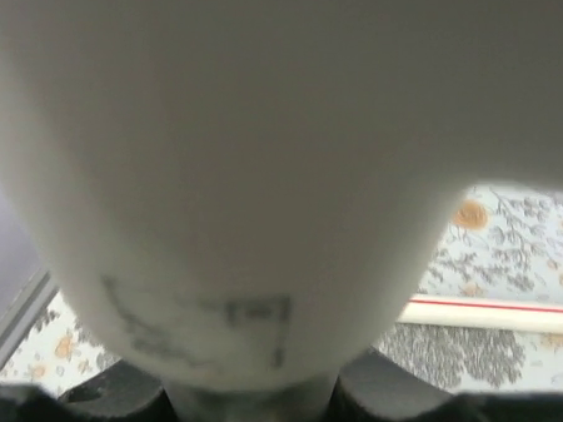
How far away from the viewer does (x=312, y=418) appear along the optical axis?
0.079 meters

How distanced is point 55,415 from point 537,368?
17.15 inches

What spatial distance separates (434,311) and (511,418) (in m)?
0.418

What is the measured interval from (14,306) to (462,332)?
410 millimetres

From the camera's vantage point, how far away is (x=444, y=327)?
1.372 ft

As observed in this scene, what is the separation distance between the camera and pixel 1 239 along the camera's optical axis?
0.445 m

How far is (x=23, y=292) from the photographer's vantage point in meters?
0.468

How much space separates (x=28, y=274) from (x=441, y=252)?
411 mm

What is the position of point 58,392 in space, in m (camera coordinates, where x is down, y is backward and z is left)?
(0.145, -0.379, 0.179)

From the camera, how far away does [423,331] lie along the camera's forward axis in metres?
0.416

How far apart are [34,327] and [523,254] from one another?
1.480 feet

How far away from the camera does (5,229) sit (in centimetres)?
44.7

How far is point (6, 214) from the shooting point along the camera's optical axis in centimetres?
44.5

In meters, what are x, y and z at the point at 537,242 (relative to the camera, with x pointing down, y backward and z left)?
(0.030, -0.475, -0.245)

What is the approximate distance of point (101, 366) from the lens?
1.293 feet

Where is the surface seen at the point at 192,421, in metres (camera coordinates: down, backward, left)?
(0.034, -0.077, 0.015)

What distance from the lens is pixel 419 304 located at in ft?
1.417
